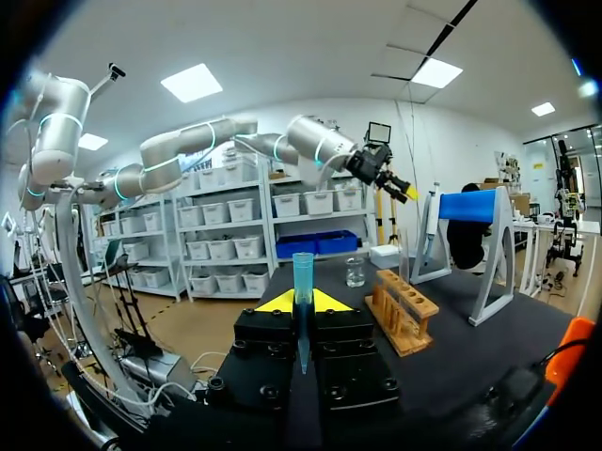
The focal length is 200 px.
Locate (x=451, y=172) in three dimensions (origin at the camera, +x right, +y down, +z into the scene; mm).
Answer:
(2395, -771, 2542)

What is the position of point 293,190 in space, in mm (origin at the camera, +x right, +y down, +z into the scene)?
(-138, -372, 2511)

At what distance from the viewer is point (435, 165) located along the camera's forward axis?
2544 millimetres

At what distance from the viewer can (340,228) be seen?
2610 mm

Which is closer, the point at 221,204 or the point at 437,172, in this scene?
the point at 221,204

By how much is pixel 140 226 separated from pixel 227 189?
173.7cm

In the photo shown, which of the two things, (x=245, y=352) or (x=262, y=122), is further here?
(x=262, y=122)

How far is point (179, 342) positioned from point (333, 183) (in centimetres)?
230.9

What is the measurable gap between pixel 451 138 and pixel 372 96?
62.36 inches

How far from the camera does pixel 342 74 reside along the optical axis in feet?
6.39

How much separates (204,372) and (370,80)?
3483 mm

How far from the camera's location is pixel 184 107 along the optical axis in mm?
2112

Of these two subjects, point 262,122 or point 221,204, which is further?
point 262,122

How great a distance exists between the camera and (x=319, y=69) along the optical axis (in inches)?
72.20

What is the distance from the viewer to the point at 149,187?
0.47 metres

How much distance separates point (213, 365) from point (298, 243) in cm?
140.9

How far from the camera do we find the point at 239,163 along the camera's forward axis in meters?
2.04

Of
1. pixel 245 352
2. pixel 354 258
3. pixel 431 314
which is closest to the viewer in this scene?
pixel 245 352

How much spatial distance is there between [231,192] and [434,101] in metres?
3.52

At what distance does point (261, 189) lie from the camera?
204.2 cm

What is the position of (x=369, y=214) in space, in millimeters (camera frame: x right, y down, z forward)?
(837, -62, 2491)

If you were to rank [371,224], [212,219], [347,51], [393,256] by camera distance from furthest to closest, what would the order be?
[371,224], [212,219], [347,51], [393,256]

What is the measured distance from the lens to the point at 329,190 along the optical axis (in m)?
1.97
